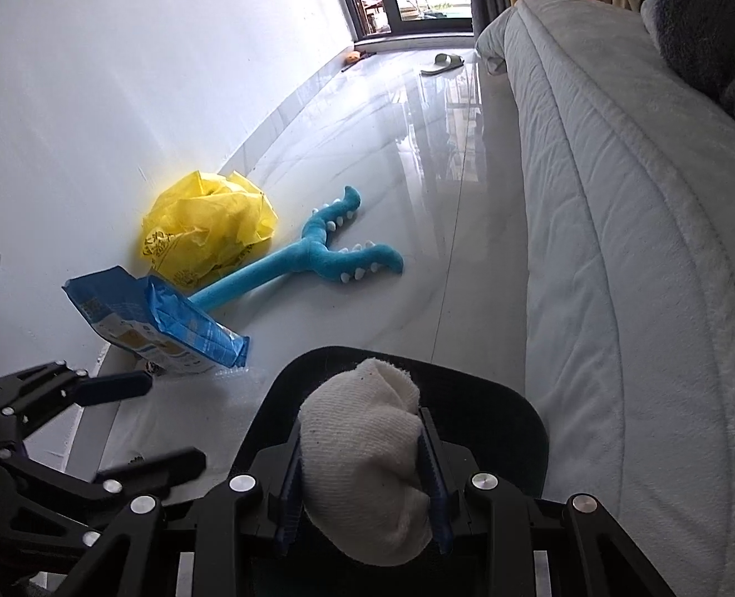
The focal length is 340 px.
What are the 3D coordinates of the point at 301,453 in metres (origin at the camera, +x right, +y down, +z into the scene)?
(-0.019, 0.044, 0.090)

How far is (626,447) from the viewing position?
0.099m

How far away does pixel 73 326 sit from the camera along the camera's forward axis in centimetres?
55.0

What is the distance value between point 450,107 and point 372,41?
1.040 metres

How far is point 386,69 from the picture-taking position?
1.372 metres

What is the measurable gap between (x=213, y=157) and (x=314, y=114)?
19.66 inches

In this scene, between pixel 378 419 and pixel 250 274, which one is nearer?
pixel 378 419

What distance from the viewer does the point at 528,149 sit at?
398 millimetres

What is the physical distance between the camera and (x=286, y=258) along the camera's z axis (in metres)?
0.688

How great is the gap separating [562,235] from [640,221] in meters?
0.094

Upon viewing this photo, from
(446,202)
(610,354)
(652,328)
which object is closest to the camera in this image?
(652,328)

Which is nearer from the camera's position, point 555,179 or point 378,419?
point 378,419

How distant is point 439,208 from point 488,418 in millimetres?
595

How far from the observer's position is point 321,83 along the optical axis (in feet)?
4.560

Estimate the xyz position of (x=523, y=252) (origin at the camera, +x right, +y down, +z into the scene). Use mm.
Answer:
(305, -96, 618)

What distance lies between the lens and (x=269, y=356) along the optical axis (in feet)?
2.038

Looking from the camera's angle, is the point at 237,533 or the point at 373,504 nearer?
the point at 237,533

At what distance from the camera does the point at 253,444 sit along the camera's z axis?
9.60 inches

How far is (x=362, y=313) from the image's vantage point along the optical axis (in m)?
0.626

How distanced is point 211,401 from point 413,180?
0.682 meters

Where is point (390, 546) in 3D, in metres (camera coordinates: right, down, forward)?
(0.007, 0.068, 0.076)

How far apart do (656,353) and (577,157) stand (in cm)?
17.7

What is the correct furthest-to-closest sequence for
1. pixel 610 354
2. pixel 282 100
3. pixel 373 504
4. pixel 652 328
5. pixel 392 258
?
pixel 282 100 > pixel 392 258 > pixel 610 354 > pixel 652 328 > pixel 373 504
